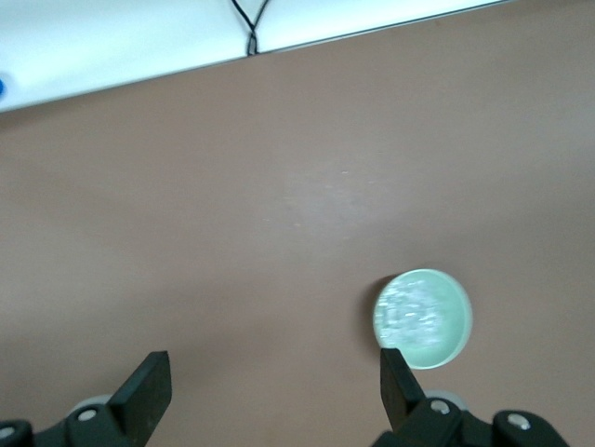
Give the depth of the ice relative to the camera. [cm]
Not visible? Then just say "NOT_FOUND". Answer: 51.5
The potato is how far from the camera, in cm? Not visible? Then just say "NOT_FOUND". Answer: NOT_FOUND
